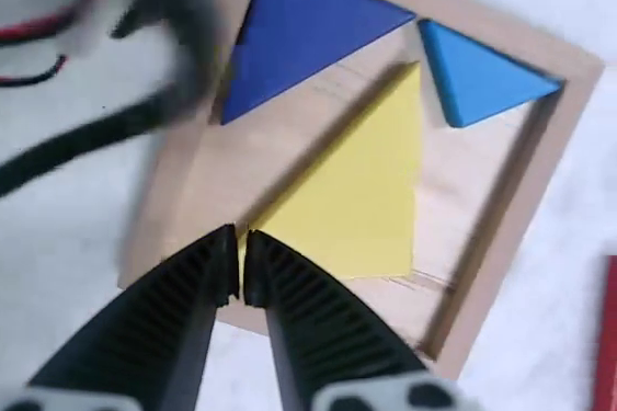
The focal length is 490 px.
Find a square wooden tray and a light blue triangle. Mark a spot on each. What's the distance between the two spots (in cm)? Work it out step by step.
Square wooden tray: at (558, 140), depth ≈ 16.9 cm
Light blue triangle: at (481, 80), depth ≈ 16.5 cm
Difference in the image plane ≈ 3.4 cm
Depth difference = 16.9 − 16.5 = 0.4 cm
Straight-line distance = √(difference in the image plane² + depth difference²) = √(3.4² + 0.4²) = 3.4 cm
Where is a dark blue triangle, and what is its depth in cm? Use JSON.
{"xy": [298, 27], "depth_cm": 16.2}
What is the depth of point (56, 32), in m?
0.160
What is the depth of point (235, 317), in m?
0.174
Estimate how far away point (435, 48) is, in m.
0.164
